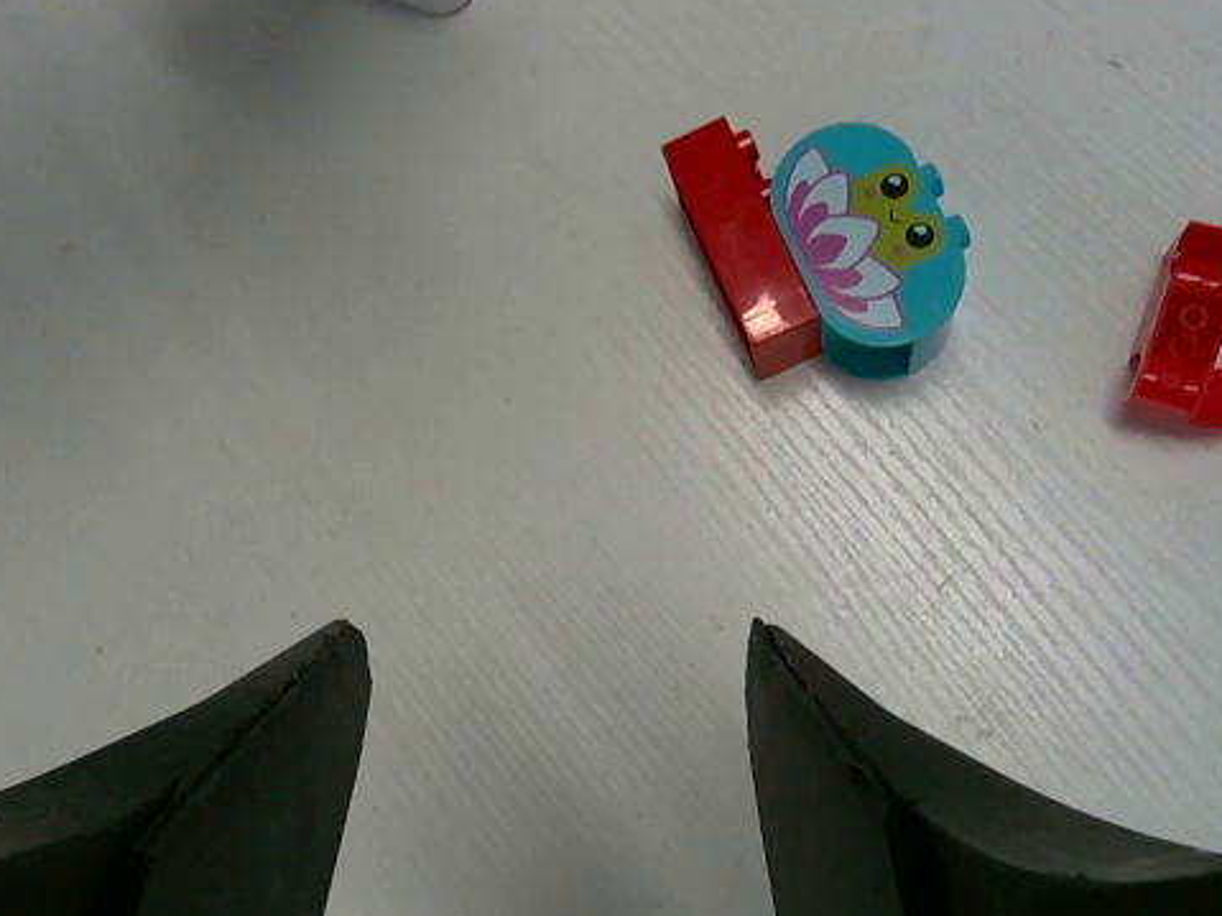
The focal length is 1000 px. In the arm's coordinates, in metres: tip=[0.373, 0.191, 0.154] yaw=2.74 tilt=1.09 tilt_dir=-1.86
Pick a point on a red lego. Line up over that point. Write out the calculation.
Red lego: at (713, 162)
Where the gripper would land: (681, 684)
Gap right in the image ≈ 0.015 m
Gap up in the image ≈ 0.137 m
Image right, in the arm's axes = (cos(yaw), sin(yaw)) = (cos(2.74), sin(2.74)) = (-0.920, 0.391)
Image up, in the arm's axes = (-sin(yaw), cos(yaw)) = (-0.391, -0.920)
Move = gap right × image right + gap up × image up = 0.015 × (-0.920, 0.391) + 0.137 × (-0.391, -0.920) = (-0.067, -0.120) m
New position = tip + move = (0.373, 0.191) + (-0.067, -0.120) = (0.306, 0.071) m
Distance to move = √((-0.067)² + (-0.120)²) = 0.137 m
Lined up to begin with (within 0.02 m)? 0.137 ≥ 0.02, so no
